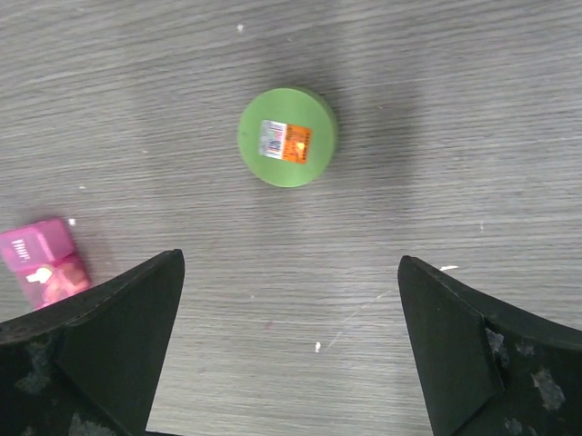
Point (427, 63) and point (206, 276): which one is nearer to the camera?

point (427, 63)

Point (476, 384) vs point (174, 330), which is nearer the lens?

point (476, 384)

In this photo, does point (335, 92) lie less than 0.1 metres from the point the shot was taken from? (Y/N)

N

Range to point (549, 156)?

approximately 0.185 metres

